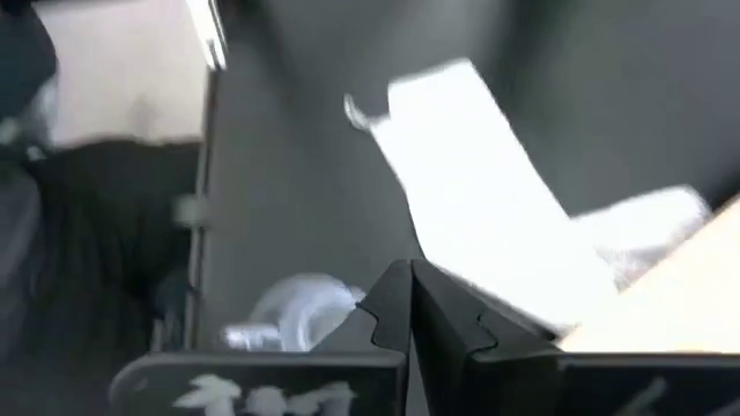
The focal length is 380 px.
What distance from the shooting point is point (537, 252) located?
263mm

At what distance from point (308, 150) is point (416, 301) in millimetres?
264

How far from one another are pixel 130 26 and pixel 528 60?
169.9 cm

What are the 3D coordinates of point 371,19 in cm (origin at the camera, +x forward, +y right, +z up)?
(35.2, 0.0, 18.0)

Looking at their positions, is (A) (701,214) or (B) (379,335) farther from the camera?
(A) (701,214)

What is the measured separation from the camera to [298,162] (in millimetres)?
330

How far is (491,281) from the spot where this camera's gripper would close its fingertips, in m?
0.176

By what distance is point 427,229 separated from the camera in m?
0.283

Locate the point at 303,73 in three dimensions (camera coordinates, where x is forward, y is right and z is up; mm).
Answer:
(350, -64, 127)

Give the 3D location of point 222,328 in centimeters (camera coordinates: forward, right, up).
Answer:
(30.5, -12.2, -9.8)

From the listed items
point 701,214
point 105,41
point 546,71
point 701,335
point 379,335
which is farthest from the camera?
point 105,41

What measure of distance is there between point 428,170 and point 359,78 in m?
0.114

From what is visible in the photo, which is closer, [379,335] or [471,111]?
[379,335]

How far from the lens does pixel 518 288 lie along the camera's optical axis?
0.261 m

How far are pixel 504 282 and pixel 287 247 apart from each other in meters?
0.173

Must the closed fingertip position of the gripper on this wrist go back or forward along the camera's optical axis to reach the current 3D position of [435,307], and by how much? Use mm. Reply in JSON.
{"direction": "back", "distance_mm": 34}

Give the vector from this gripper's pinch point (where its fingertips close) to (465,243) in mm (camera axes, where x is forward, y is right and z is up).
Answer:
(166, 58, -7)

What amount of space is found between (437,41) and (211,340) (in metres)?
0.323

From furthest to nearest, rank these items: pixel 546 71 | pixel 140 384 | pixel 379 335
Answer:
1. pixel 546 71
2. pixel 379 335
3. pixel 140 384

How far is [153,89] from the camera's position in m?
1.384

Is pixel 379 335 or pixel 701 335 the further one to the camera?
pixel 701 335

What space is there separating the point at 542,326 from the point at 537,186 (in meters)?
0.102

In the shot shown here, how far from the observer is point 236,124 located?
34.8 cm

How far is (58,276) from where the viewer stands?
1.778 ft

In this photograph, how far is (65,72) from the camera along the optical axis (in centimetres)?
147.1

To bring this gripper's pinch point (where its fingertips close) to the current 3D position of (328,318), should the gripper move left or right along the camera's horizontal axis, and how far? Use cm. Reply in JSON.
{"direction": "left", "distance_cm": 4.4}

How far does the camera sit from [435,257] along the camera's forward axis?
0.276 m
